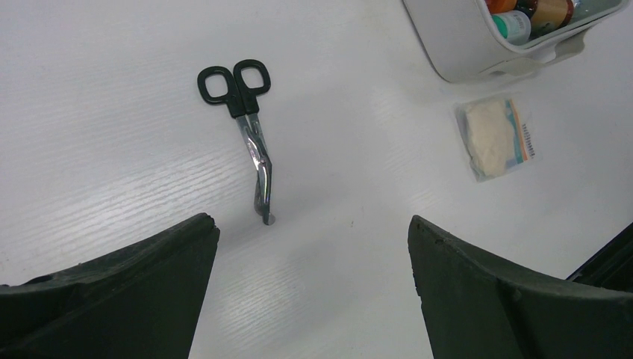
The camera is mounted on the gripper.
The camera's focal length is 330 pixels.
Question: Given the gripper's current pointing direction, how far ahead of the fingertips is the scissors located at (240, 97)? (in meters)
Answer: 0.155 meters.

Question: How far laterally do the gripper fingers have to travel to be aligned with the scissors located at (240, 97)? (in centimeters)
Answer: Left 6.7 centimeters.

